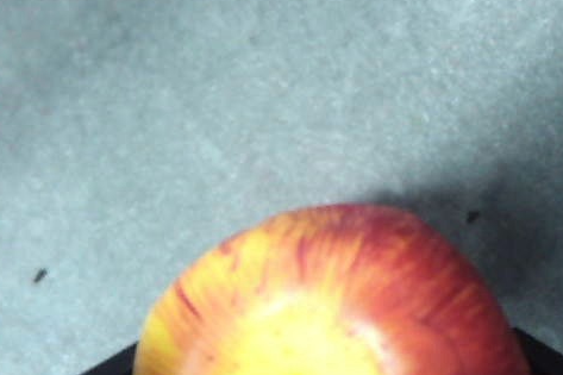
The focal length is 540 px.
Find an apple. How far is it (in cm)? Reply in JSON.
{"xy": [332, 360], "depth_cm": 7.8}
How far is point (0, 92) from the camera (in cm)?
15.6
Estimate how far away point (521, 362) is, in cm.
8.5
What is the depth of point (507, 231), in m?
0.14
